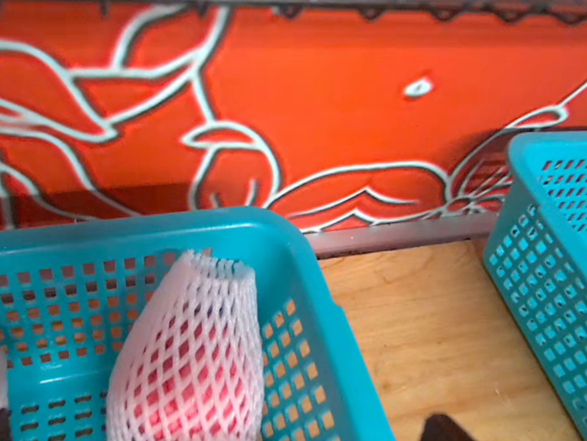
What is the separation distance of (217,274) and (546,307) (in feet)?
0.810

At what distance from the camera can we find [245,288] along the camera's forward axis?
0.727 ft

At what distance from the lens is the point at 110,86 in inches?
8.70

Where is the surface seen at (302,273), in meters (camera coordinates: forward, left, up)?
(0.234, -0.003, -0.025)

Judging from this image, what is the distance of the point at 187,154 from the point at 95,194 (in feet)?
0.226

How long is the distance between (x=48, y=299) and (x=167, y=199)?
0.112m

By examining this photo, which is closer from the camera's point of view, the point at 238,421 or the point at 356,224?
the point at 238,421

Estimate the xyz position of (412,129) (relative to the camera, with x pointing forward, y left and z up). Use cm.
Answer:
(34.5, -8.6, 6.6)

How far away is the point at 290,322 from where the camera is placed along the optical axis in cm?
24.2

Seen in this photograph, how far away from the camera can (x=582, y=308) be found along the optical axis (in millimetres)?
319

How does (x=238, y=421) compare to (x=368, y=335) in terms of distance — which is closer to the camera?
(x=238, y=421)

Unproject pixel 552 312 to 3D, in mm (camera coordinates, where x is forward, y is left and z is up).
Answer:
(347, -176, -58)

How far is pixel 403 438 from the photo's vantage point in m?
0.312

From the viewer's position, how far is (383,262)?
0.389 metres

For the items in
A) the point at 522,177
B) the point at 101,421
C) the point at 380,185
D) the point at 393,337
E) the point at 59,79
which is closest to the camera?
the point at 59,79

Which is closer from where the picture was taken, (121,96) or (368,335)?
(121,96)

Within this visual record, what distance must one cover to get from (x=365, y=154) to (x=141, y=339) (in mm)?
216

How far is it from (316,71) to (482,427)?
25.2 cm

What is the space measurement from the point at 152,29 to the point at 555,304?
31.4 cm

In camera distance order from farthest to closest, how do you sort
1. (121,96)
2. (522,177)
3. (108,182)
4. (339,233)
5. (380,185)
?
(339,233) → (380,185) → (522,177) → (108,182) → (121,96)

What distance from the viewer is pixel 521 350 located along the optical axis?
37.8 centimetres

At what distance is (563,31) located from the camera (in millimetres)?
318

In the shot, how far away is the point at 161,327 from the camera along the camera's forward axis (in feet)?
0.685
